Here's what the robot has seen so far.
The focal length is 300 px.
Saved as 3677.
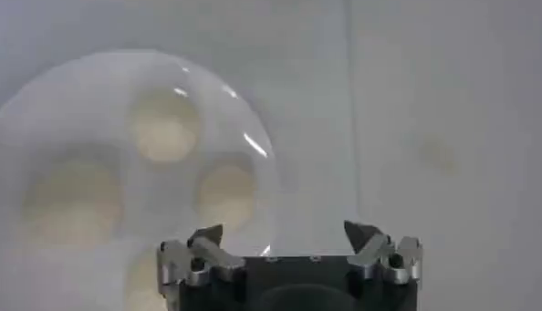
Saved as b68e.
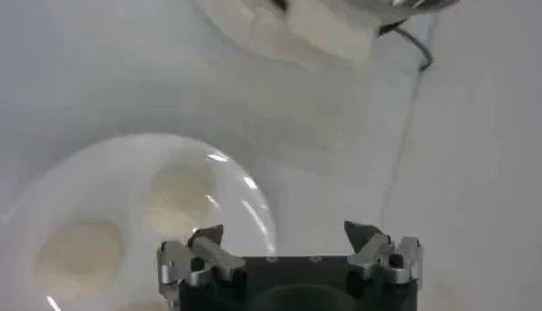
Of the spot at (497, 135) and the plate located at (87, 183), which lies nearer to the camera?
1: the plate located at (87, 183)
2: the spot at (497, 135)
1
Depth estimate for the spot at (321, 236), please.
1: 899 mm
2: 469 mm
2
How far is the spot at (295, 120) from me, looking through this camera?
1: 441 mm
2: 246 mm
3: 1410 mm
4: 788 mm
1
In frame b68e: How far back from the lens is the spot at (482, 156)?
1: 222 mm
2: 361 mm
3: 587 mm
3
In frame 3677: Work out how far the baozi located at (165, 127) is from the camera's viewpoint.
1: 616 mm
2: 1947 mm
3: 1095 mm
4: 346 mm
4
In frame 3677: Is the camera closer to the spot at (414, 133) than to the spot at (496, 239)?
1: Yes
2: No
2
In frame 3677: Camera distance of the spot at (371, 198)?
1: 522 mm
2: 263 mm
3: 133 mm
1
